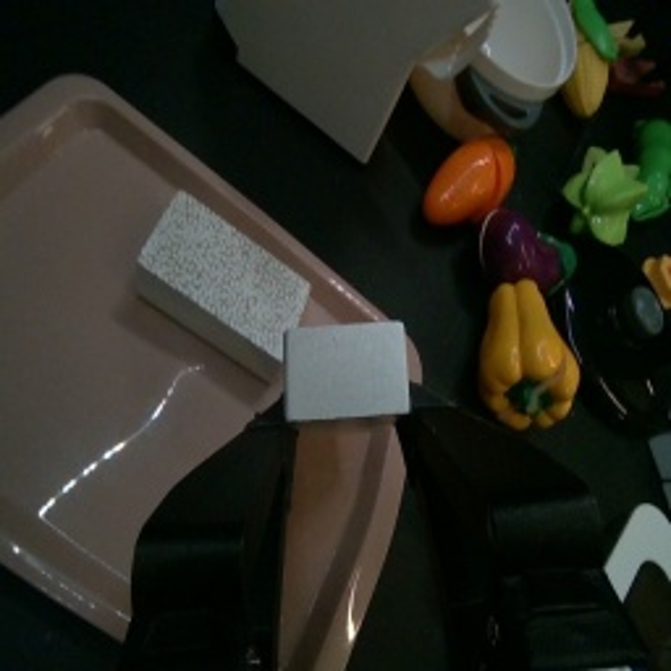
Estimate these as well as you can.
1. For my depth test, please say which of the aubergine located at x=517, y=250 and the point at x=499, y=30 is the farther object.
That would be the point at x=499, y=30.
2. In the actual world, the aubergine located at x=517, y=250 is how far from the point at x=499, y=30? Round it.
Close to 0.14 m.
